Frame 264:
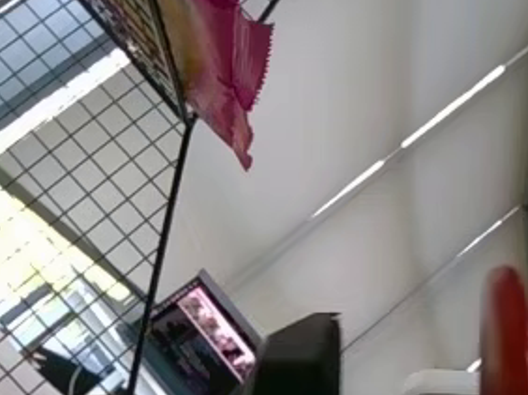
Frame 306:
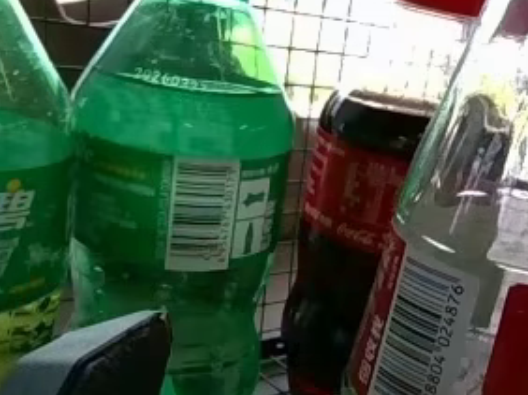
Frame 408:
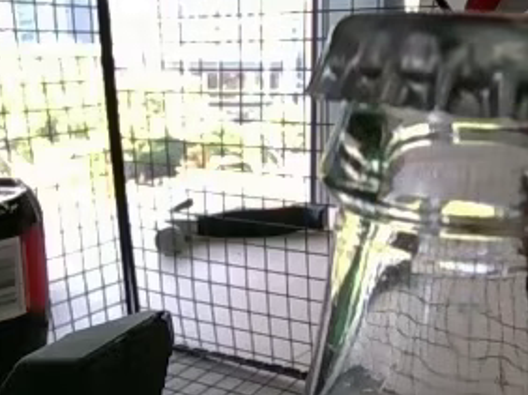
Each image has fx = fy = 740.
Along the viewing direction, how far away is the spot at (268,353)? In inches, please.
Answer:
16.6
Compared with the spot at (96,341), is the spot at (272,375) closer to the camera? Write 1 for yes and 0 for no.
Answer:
0
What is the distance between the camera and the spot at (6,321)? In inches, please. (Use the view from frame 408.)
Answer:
11.9
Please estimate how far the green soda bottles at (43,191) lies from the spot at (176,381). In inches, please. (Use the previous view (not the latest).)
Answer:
2.9
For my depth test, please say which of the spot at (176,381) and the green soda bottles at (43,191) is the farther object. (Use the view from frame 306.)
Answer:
spot at (176,381)
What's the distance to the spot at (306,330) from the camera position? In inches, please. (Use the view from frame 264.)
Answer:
3.2
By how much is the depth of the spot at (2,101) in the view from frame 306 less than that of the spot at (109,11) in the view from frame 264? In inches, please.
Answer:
6.5
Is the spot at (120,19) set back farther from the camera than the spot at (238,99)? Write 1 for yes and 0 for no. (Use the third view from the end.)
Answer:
1
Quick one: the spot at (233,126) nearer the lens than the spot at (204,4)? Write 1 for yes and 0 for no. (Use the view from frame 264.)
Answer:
0
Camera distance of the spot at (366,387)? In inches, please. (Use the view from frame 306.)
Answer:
5.8
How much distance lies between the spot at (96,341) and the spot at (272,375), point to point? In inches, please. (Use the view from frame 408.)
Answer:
12.8
